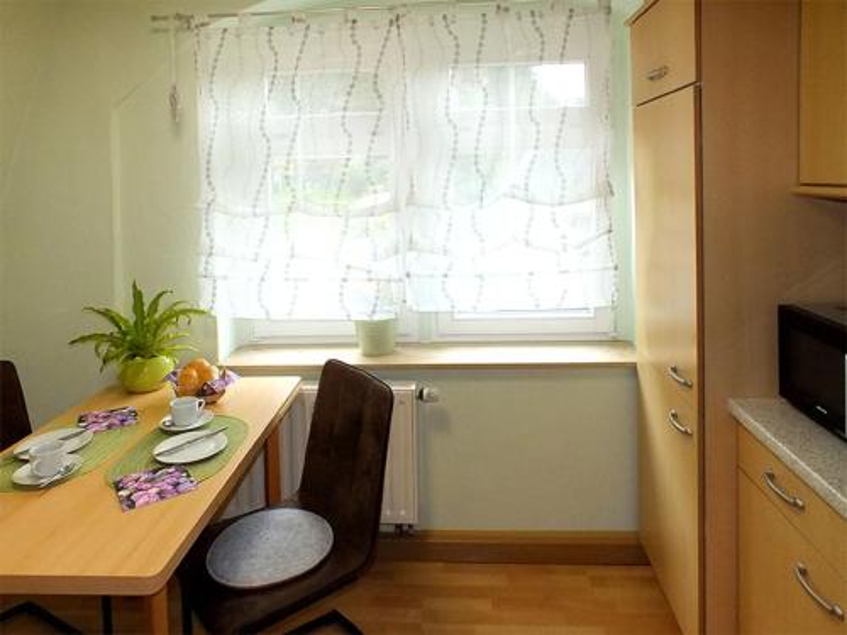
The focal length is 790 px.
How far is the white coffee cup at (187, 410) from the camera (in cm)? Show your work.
Opposite edges: (169, 412), (203, 412)
Real span ≈ 9.1 cm
Apparent span = 203 − 169 = 34 px
Depth = focal length × real span ÷ apparent span = 790 × 9.1 ÷ 34 = 211.4 cm
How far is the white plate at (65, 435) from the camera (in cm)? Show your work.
Opposite edges: (13, 450), (93, 437)
Real span ≈ 20.8 cm
Apparent span = √((93 − 13)² + (450 − 437)²) = 81 px
Depth = focal length × real span ÷ apparent span = 790 × 20.8 ÷ 81 = 202.9 cm
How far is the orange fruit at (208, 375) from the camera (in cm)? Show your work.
Opposite edges: (198, 376), (220, 372)
Real span ≈ 6.7 cm
Apparent span = √((220 − 198)² + (376 − 372)²) = 22 px
Depth = focal length × real span ÷ apparent span = 790 × 6.7 ÷ 22 = 240.6 cm
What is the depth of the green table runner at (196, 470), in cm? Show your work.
Opposite edges: (110, 469), (245, 439)
Real span ≈ 33.8 cm
Apparent span = √((245 − 110)² + (469 − 439)²) = 138 px
Depth = focal length × real span ÷ apparent span = 790 × 33.8 ÷ 138 = 193.5 cm
